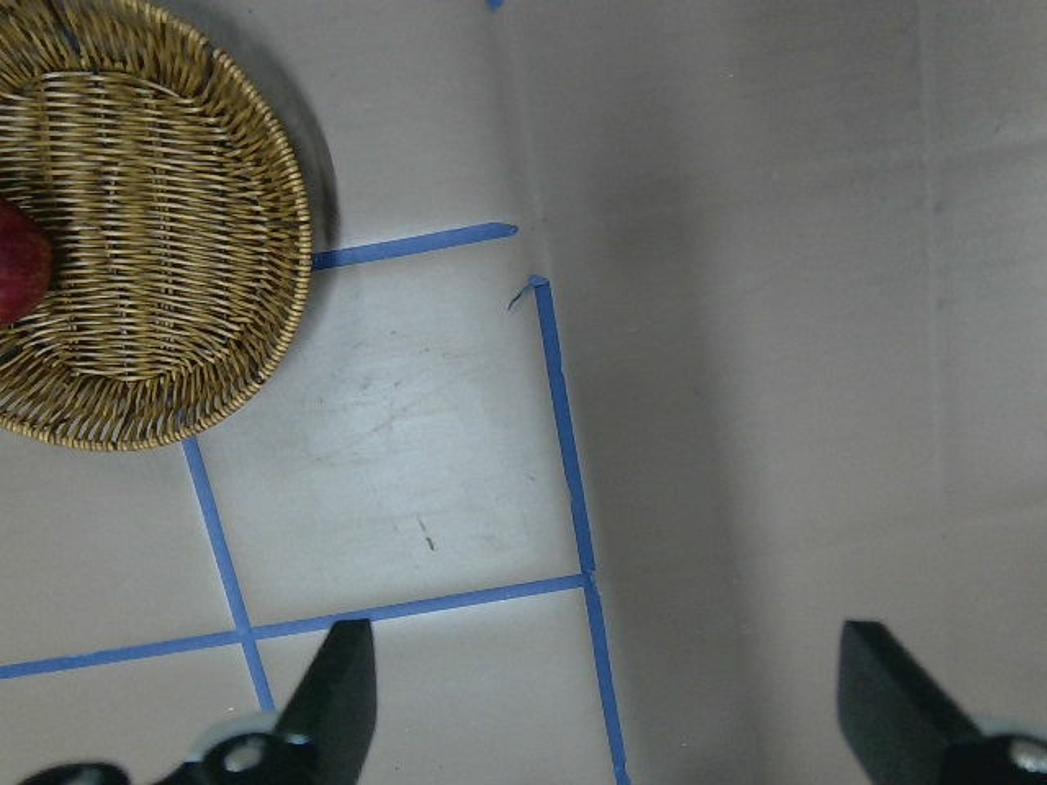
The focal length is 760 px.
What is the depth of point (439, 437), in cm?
47.7
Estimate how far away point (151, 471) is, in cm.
47.7
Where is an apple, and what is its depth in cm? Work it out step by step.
Position in the image: (23, 241)
Edge pixels: (26, 216), (26, 314)
Apparent size = 314 - 216 = 98 px
Actual size ~ 5.3 cm
Depth = focal length * actual size / apparent size = 760 * 5.3 / 98 = 41.1 cm
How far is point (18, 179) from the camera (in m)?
0.43
